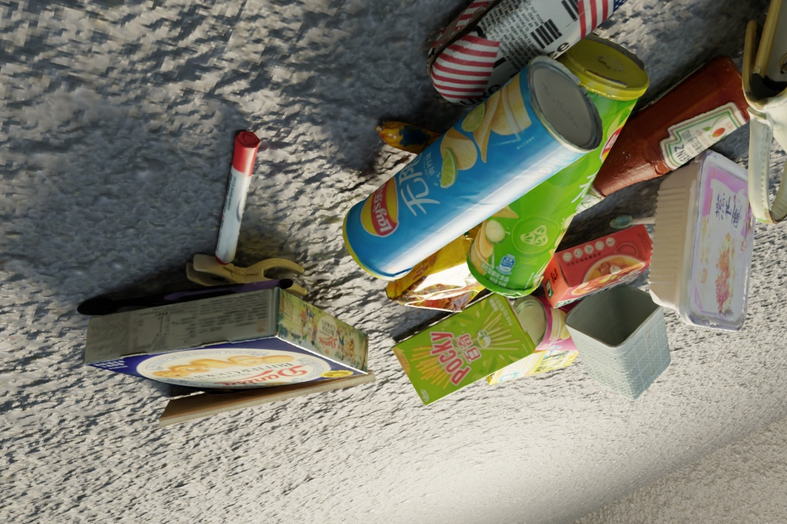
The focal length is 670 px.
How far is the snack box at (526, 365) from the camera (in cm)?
98.1
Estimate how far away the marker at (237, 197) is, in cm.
51.2
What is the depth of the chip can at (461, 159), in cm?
48.4
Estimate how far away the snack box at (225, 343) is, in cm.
61.3
